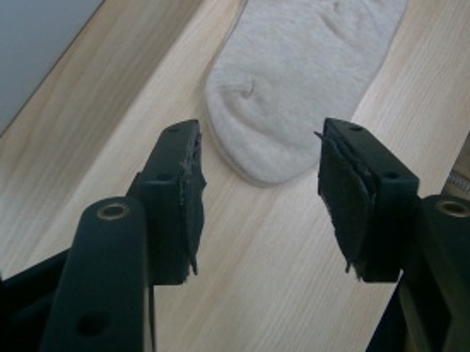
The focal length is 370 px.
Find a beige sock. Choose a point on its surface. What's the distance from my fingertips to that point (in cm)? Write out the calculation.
Where the fingertips would meet: at (252, 139), depth ≈ 10.8 cm
Beige sock: at (299, 58), depth ≈ 21.5 cm
Ahead = object depth - fingertip depth = 21.5 - 10.8 = 10.7 cm
Right of the fingertips ≈ 3.2 cm
Down from the fingertips ≈ -5.2 cm
Straight-line distance = √(ahead² + right² + down²) = √(10.7² + 3.2² + (-5.2)²) = 12.3 cm
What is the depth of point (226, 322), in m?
0.190
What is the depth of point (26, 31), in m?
0.149
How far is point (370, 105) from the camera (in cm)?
21.8
